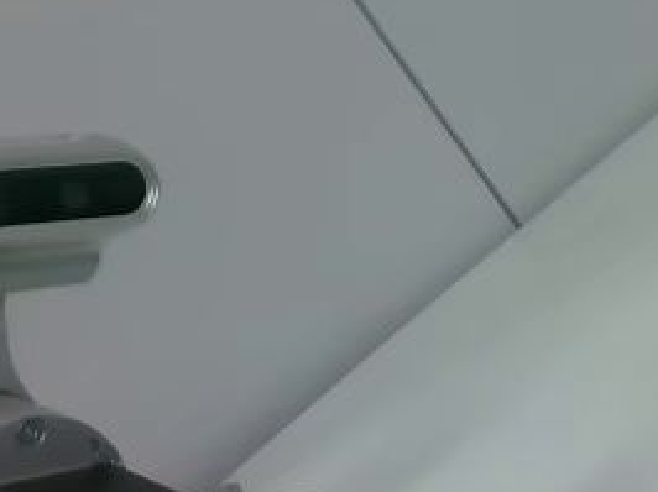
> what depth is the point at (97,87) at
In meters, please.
About 0.896 meters
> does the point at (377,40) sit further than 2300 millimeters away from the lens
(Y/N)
N
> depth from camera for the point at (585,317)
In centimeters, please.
About 74.2 centimeters
